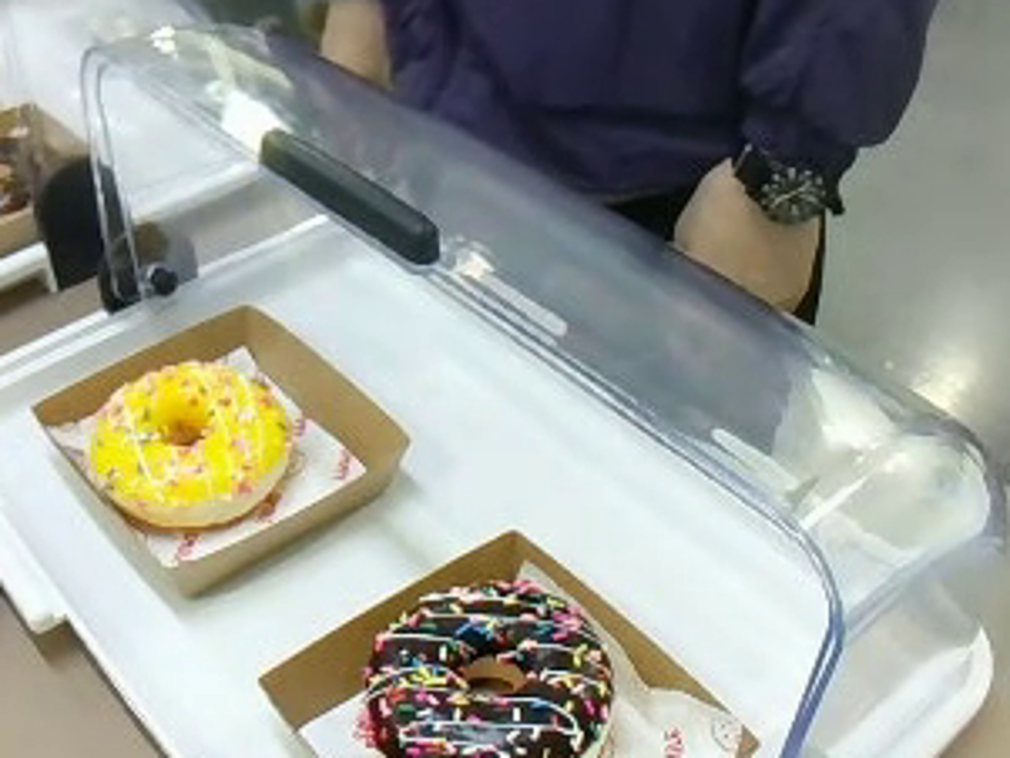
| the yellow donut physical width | 3.7 inches. |
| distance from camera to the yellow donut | 22.0 inches. |
